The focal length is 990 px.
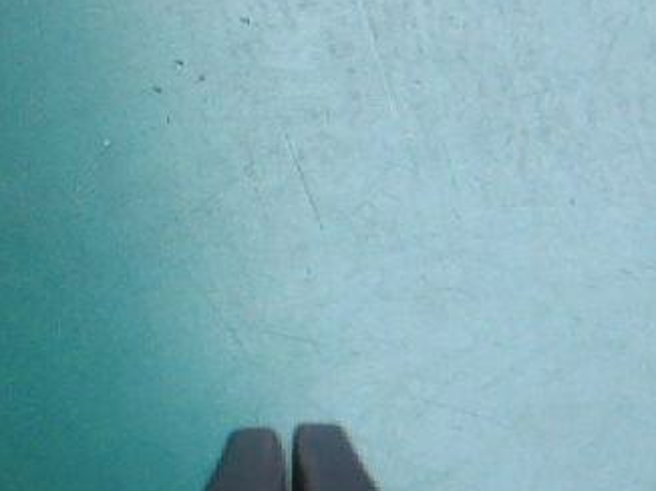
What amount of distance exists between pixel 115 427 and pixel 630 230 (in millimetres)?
192

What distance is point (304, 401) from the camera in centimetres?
33.8

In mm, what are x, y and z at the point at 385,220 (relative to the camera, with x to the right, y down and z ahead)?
(20, -9, 351)

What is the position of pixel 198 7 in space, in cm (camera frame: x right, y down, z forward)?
(-4.7, -8.7, 36.1)

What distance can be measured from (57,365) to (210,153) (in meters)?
0.09

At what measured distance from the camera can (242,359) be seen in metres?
0.34

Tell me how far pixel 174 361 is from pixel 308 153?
87mm

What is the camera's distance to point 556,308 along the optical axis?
1.151 ft

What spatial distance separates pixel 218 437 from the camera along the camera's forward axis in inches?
13.12

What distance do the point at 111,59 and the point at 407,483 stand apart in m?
0.18

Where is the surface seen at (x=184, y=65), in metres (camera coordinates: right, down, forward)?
(-0.052, -0.065, 0.356)

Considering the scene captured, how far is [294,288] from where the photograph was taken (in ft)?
1.13

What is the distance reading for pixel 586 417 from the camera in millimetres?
345

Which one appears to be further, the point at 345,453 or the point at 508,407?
the point at 508,407

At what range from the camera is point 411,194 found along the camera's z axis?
354 millimetres

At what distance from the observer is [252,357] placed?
1.112 ft

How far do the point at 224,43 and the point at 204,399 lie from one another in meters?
0.13

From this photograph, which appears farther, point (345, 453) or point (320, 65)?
point (320, 65)

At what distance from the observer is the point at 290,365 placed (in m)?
0.34
